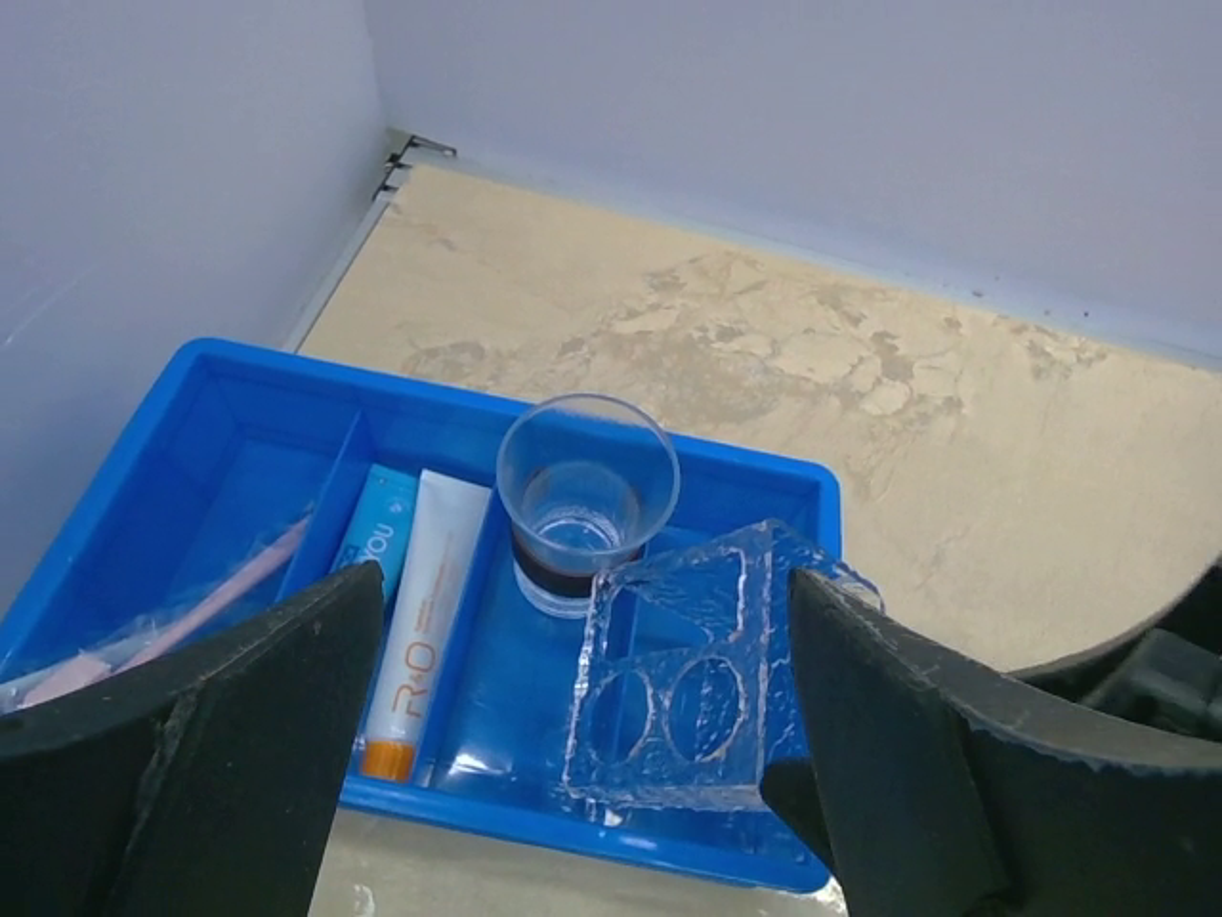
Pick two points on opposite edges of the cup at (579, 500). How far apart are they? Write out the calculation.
Real size: about 8.0 cm
Endpoints: (506, 434), (638, 553)
Apparent size = sqrt((638 - 506)^2 + (553 - 434)^2) = 178 px
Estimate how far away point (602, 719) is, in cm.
30.0
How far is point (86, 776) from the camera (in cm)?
6.6
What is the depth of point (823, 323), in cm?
55.7
